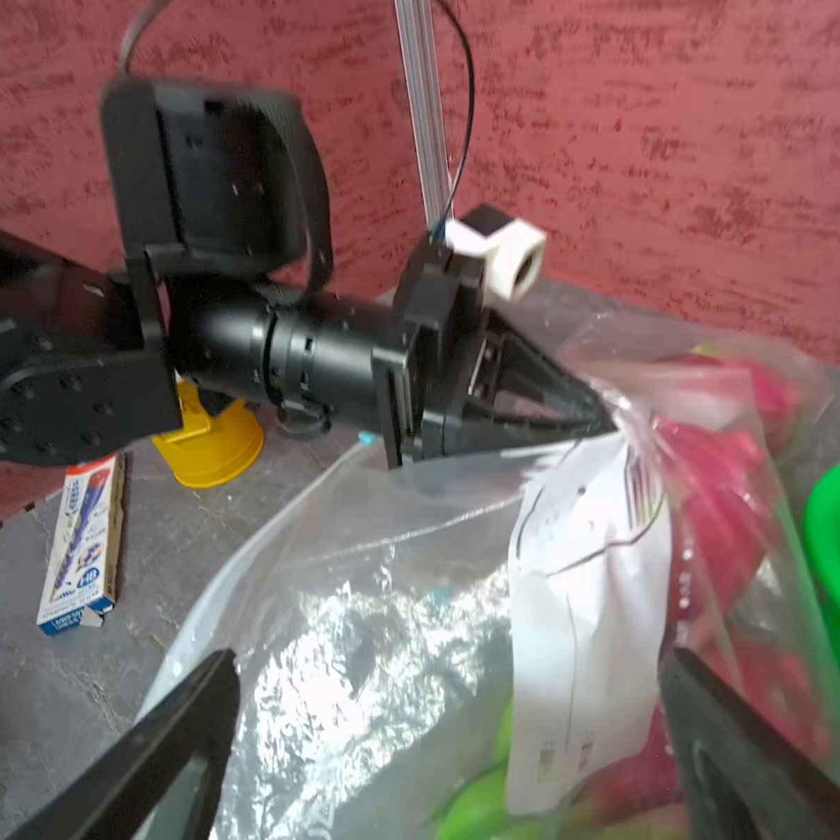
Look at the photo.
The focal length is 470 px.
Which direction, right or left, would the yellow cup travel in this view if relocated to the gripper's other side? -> right
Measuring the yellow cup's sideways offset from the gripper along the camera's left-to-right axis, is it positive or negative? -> negative
